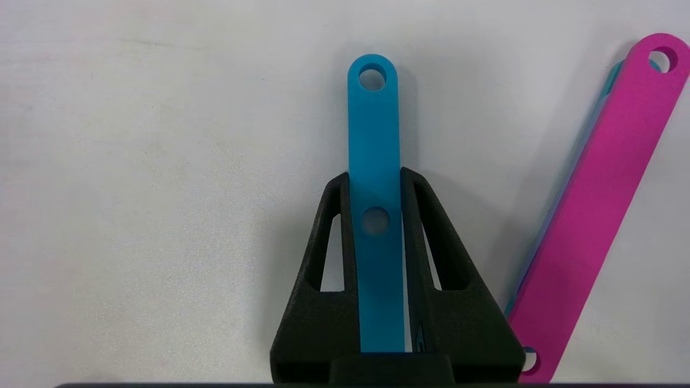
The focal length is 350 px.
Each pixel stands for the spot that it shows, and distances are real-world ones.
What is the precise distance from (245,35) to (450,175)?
9.6 centimetres

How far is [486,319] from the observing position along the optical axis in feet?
0.247

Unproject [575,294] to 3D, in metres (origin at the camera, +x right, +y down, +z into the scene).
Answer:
(0.075, 0.031, 0.114)

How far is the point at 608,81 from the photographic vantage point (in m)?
0.129

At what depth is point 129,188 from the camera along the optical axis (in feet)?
0.438

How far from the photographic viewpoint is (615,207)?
0.381 feet

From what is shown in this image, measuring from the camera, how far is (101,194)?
5.26 inches

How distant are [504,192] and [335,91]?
0.242 ft

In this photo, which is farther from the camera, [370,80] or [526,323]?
[370,80]

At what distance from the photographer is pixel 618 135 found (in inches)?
4.64

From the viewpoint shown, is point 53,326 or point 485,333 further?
point 53,326

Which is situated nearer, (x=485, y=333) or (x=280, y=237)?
(x=485, y=333)

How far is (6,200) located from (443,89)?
0.173 metres

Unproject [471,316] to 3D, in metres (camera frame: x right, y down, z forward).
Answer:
(0.027, 0.026, 0.076)

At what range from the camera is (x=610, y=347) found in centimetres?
12.5

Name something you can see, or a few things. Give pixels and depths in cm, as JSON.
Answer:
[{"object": "spare pink bar", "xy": [593, 204], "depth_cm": 11.6}, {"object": "spare blue bar", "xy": [373, 124], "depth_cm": 12.2}]

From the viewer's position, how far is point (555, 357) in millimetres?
112

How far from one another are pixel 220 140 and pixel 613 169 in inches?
5.50
